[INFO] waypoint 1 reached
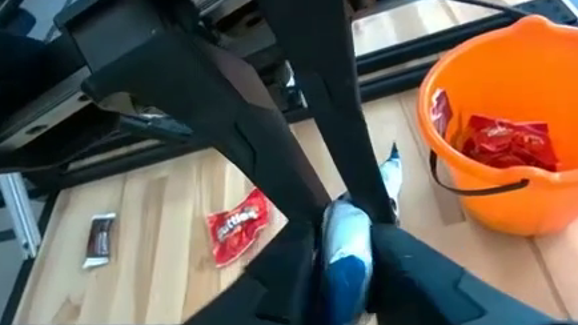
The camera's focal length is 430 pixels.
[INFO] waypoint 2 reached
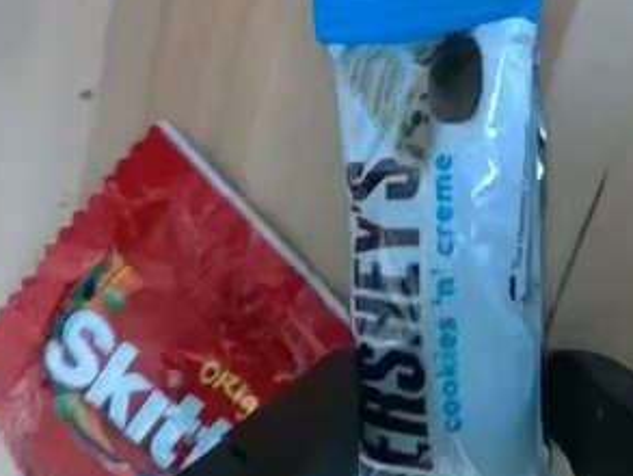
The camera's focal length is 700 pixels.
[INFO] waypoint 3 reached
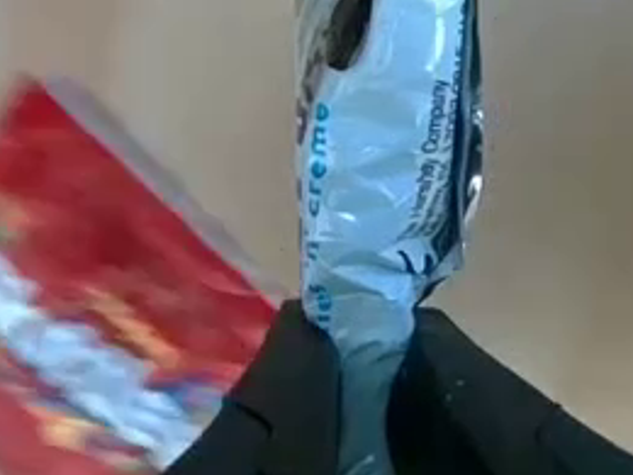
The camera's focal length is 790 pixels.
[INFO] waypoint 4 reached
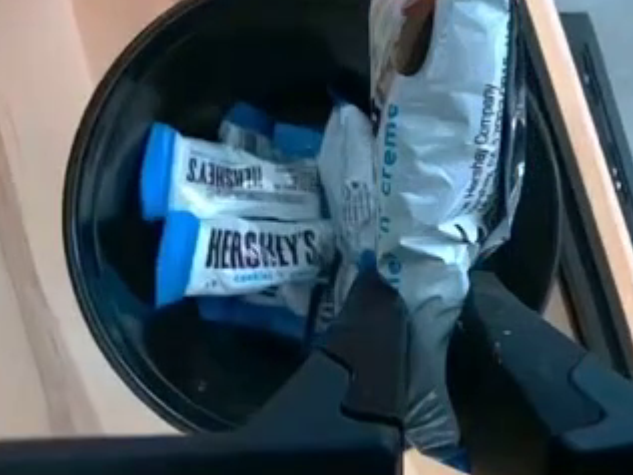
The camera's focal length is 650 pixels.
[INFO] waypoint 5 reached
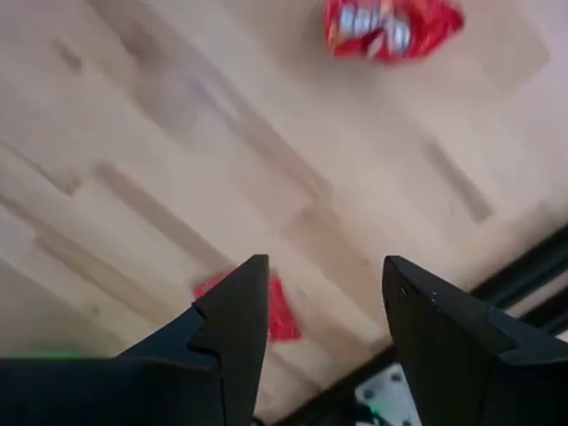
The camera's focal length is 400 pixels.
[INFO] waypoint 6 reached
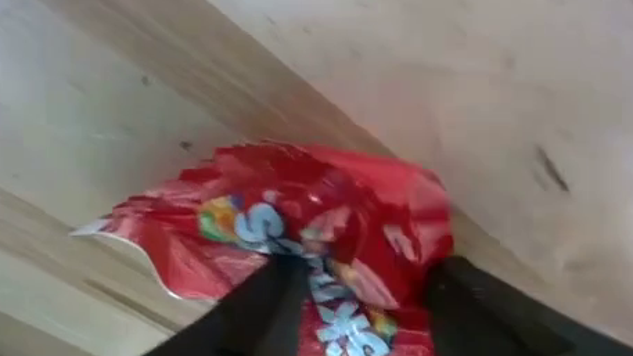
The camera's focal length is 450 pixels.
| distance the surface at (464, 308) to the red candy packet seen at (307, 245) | 0.032 m |
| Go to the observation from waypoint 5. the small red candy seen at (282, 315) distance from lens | 0.334 m |
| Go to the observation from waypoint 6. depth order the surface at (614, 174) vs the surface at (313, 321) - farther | the surface at (313, 321) |
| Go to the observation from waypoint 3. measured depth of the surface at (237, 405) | 0.077 m |
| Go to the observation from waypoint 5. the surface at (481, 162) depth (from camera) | 0.277 m |
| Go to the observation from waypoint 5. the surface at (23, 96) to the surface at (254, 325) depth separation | 0.186 m |
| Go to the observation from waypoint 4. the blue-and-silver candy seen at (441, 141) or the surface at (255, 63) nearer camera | the blue-and-silver candy seen at (441, 141) |
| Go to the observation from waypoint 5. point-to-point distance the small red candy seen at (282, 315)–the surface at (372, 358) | 0.096 m |
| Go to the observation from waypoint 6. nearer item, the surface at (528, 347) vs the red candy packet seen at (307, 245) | the surface at (528, 347) |
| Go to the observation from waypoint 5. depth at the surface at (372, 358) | 0.357 m |
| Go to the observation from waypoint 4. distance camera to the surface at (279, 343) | 0.283 m |
